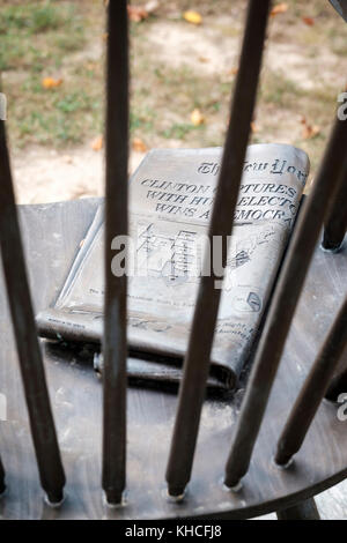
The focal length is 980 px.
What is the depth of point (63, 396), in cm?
91.5
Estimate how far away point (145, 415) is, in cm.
90.4
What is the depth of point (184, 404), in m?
0.760
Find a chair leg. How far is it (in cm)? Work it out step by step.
Pixel: (301, 511)
Opposite edges: (277, 514), (316, 508)
Size in the image = sqrt((316 - 277)**2 + (514 - 508)**2) = 39 px
Actual size ~ 4.2 cm
Depth = focal length * actual size / size in the image = 980 * 4.2 / 39 = 105.5 cm
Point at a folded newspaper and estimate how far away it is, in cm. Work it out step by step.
Pixel: (181, 259)
Opposite edges: (86, 342), (301, 150)
Size in the image = sqrt((301 - 86)**2 + (342 - 150)**2) = 288 px
Actual size ~ 30.1 cm
Depth = focal length * actual size / size in the image = 980 * 30.1 / 288 = 102.4 cm
